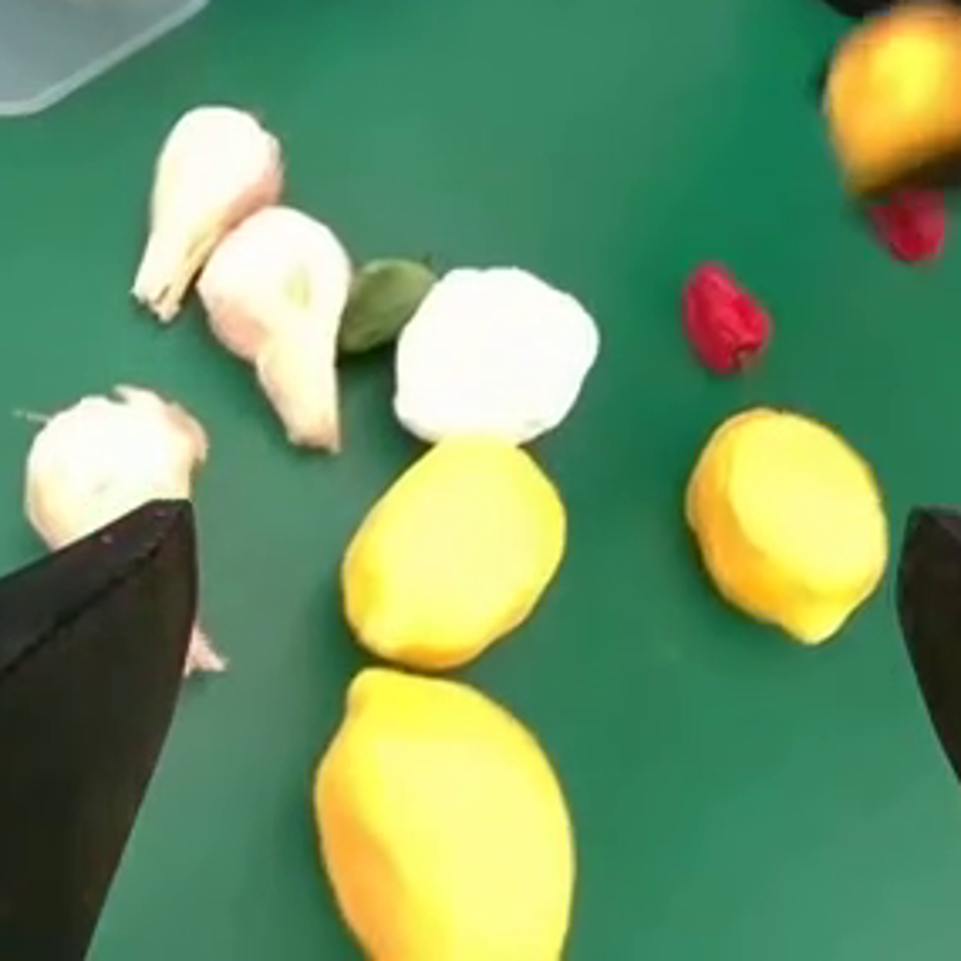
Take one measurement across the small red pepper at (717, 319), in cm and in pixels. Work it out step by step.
Real size ≈ 3.6 cm
Edges: (685, 288), (757, 359)
Size in the image = √((757 - 685)² + (359 - 288)²) = 101 px
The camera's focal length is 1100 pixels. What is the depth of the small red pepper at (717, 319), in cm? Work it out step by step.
Depth = focal length · real size / size in the image = 1100 · 3.6 / 101 = 39.2 cm
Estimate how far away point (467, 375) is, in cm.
30.0
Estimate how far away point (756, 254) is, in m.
0.442
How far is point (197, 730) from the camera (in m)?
0.255
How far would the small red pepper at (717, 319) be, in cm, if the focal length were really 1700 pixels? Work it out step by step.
Depth = focal length · real size / size in the image = 1700 · 3.6 / 101 = 60.6 cm
